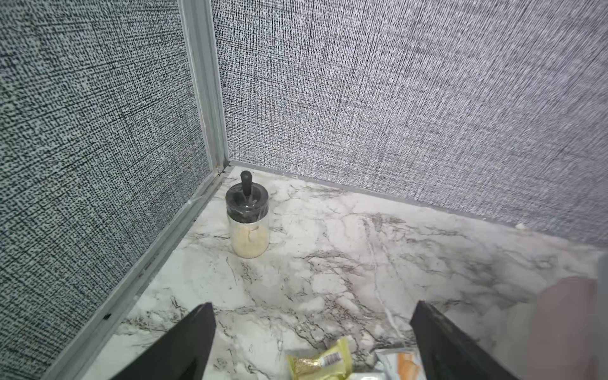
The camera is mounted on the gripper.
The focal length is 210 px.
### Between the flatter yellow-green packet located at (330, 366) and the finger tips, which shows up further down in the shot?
The flatter yellow-green packet located at (330, 366).

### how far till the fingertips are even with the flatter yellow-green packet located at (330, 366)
79 mm.

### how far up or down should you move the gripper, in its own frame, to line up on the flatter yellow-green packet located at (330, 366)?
Down: 203 mm.

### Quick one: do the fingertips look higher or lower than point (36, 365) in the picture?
Higher.

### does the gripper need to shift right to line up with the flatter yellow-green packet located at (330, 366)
Yes.

